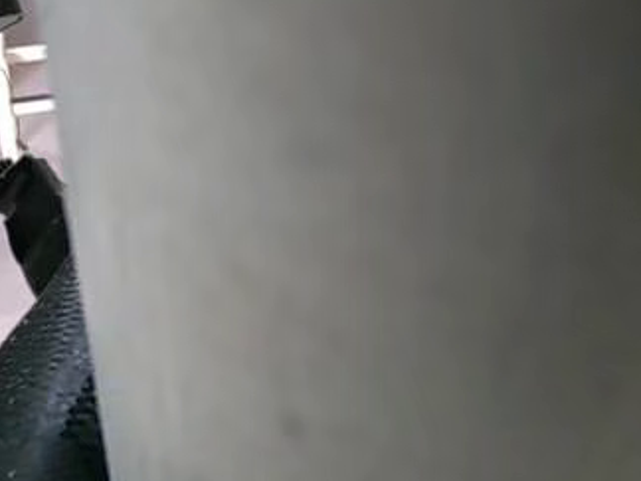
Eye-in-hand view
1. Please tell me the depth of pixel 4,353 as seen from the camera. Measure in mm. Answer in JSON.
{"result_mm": 69}
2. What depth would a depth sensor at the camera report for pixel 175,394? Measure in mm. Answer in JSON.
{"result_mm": 62}
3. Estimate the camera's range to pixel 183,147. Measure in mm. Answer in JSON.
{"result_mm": 52}
